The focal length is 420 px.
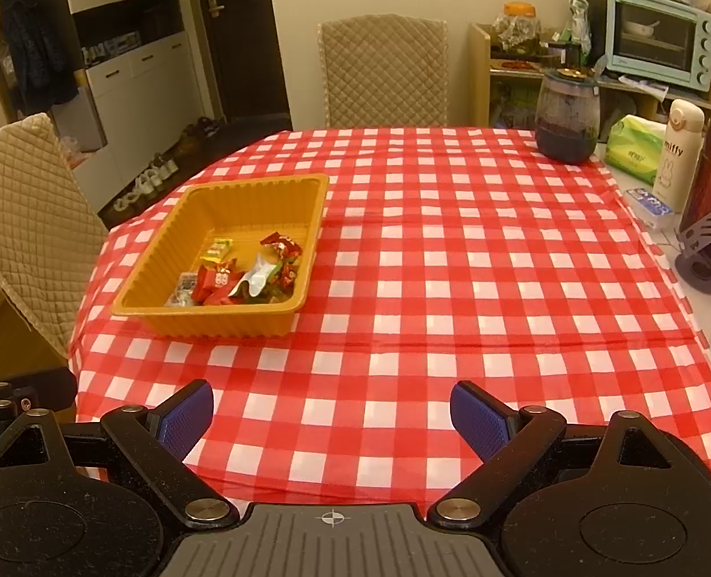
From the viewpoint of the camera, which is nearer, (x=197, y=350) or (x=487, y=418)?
(x=487, y=418)

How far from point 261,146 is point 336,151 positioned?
18.0 cm

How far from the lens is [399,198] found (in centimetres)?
64.6

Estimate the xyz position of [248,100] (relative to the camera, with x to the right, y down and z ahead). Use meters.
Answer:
(-0.887, -1.577, 3.269)

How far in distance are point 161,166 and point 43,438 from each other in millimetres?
2922

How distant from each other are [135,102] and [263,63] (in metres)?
1.149

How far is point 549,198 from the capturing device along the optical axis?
0.619 meters

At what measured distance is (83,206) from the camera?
104.0 cm

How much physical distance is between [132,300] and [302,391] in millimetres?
218

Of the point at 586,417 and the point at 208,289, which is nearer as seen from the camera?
the point at 586,417

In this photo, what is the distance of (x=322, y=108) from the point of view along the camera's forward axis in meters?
1.648

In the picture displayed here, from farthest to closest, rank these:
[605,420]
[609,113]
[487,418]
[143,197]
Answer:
[143,197]
[609,113]
[605,420]
[487,418]

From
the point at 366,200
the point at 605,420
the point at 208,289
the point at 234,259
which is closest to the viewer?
the point at 605,420

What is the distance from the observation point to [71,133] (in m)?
2.006

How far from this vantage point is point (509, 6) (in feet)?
3.808

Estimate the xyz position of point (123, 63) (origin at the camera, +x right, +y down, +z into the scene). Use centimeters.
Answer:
(-144.6, -142.3, 213.5)

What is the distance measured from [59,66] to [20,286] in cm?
169.9

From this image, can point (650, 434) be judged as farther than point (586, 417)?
No

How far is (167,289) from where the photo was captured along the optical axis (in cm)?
49.4

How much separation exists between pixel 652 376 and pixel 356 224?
16.91 inches

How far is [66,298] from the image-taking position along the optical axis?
0.971 metres

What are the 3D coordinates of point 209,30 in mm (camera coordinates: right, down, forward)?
(-1157, -2099, 2869)

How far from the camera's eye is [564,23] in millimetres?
1243
